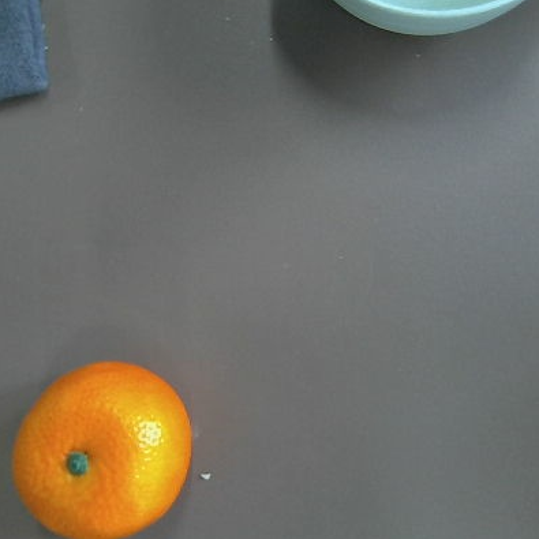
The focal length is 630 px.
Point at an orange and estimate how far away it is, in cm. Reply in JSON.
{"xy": [100, 460], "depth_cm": 24.5}
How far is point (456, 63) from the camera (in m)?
0.311
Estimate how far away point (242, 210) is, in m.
0.310
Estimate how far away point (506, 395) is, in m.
0.289
